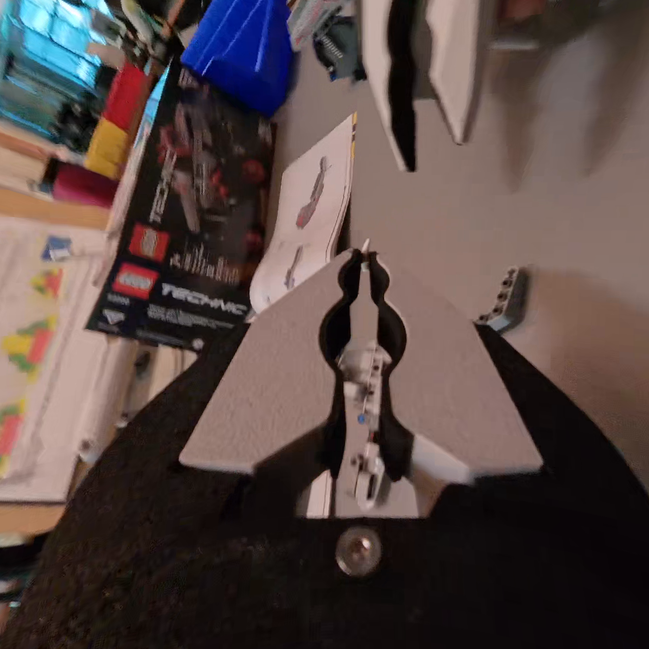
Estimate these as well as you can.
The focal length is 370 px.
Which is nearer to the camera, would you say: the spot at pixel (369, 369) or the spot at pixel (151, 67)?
the spot at pixel (369, 369)
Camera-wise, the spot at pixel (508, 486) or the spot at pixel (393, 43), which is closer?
the spot at pixel (508, 486)
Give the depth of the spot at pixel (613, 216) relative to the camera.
about 156 millimetres
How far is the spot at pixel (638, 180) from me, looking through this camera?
about 151 millimetres
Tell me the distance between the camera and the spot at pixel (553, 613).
about 45 millimetres
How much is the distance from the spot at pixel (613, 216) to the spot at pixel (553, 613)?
about 177 millimetres
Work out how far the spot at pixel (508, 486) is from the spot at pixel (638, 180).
about 172 millimetres
